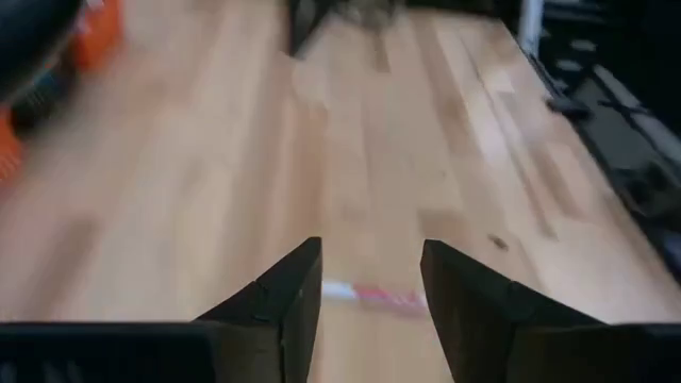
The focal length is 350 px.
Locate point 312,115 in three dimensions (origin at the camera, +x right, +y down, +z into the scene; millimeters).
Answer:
(-35, -90, 391)

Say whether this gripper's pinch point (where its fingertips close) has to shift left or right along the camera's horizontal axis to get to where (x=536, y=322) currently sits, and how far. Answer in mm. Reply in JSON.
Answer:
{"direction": "right", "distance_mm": 23}

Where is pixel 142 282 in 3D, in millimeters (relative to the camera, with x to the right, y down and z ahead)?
(-147, 64, 250)

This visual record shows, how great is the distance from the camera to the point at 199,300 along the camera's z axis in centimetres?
24.7

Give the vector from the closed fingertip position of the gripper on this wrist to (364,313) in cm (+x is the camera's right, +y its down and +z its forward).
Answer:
(0.6, 7.0, 14.7)

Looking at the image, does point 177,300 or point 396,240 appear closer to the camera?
point 177,300

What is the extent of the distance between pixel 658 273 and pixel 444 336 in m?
0.347

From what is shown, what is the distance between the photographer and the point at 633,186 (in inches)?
13.90

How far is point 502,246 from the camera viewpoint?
312 mm

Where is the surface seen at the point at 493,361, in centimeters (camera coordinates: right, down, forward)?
(2.9, 3.3, 6.7)

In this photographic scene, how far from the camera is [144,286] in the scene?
0.814 feet

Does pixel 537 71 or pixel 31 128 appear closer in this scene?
pixel 31 128

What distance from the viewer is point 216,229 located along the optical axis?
0.285 metres

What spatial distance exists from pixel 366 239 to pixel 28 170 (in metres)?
0.301

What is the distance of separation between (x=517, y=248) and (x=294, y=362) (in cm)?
29.6

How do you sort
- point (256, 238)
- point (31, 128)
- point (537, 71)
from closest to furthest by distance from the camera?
point (256, 238)
point (31, 128)
point (537, 71)

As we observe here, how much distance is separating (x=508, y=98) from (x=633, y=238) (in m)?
0.227

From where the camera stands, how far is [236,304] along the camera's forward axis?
64mm

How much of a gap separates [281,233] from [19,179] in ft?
0.749

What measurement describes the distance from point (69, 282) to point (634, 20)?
91.6cm

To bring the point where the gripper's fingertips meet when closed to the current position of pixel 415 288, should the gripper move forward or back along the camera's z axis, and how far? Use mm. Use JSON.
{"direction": "forward", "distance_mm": 165}

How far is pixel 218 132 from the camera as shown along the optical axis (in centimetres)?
35.6

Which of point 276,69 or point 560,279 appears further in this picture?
point 276,69

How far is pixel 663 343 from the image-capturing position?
0.036 metres

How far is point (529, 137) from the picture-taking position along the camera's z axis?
0.418 meters

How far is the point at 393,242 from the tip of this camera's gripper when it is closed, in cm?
19.4

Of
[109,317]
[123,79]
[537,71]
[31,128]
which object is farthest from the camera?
[537,71]
